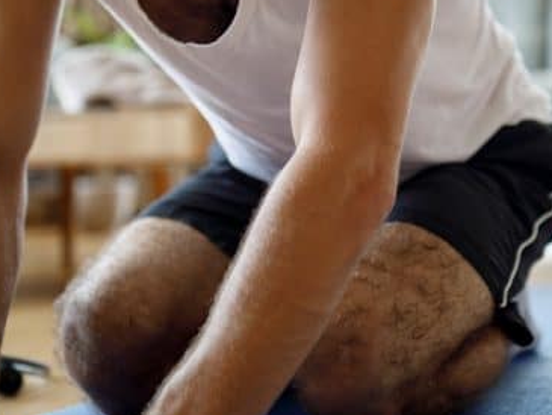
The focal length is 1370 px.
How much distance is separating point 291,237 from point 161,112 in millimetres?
1672

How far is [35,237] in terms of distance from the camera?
4437 millimetres

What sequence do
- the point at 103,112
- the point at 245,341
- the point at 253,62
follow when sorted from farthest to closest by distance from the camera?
the point at 103,112
the point at 253,62
the point at 245,341

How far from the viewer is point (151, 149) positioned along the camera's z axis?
2.57 metres

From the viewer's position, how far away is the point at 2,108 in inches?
49.9

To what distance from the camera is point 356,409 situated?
1235mm

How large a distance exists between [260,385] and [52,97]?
3072 mm

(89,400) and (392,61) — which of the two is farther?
(89,400)

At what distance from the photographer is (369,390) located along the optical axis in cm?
122

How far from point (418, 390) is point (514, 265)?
20 centimetres

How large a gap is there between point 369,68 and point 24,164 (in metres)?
0.45

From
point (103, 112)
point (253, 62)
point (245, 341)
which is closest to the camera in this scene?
point (245, 341)

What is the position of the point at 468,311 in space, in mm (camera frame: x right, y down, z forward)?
(186, 100, 1324)

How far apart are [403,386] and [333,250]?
0.36 meters

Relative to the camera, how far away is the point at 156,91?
2766 millimetres

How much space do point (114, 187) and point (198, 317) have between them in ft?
11.8

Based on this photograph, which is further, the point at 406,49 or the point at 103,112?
the point at 103,112

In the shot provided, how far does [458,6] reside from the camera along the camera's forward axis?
1.45 metres

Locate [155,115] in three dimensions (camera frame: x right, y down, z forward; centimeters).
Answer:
(-23, -17, 257)

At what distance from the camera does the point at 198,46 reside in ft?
4.32

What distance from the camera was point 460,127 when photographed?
1.49 meters

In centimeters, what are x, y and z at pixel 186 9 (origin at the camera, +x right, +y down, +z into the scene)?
(-9, -19, 134)

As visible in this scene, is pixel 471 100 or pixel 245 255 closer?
pixel 245 255
